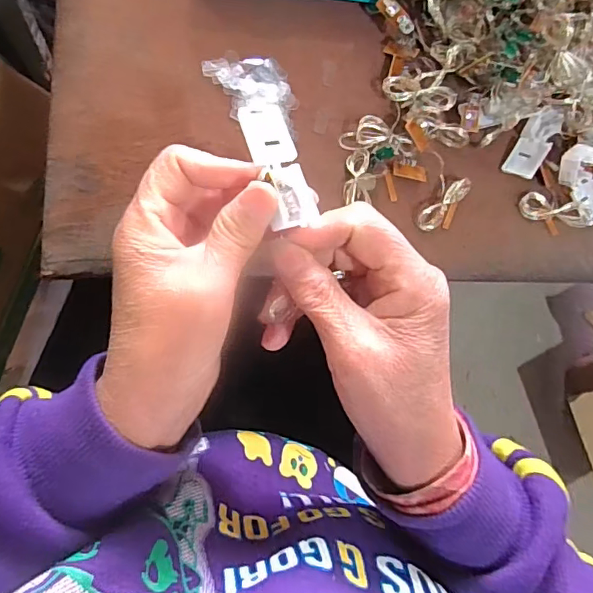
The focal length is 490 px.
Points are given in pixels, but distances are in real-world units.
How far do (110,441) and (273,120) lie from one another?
0.495ft

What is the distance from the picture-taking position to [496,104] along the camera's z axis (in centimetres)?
33.9

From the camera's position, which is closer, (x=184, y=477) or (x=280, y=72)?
(x=184, y=477)

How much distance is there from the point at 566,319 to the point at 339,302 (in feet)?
3.805

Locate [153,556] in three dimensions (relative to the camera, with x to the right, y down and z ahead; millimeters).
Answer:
(-66, 114, 229)

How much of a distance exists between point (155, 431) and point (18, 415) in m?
0.073

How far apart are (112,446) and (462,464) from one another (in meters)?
0.147

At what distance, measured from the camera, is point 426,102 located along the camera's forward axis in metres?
0.320

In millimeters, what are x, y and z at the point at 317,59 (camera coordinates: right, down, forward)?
(14, -160, 314)

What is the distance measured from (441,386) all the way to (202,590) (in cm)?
13.5

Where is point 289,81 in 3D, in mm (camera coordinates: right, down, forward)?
(-5, -141, 305)

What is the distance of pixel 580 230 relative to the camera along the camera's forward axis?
0.367 meters

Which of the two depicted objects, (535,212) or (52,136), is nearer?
(52,136)

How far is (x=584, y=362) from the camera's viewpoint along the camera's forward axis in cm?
121.1

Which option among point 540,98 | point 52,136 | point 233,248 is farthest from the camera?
point 540,98

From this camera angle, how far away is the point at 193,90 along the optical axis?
0.951 ft

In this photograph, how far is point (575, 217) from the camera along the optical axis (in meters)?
0.358

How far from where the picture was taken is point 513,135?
1.165 ft

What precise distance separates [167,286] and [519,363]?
3.758ft

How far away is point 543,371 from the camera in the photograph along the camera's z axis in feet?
4.039

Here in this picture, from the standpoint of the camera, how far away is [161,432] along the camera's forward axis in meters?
0.208

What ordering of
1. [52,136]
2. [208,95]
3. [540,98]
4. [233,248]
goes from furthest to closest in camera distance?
[540,98] → [208,95] → [52,136] → [233,248]

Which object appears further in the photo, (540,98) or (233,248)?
(540,98)
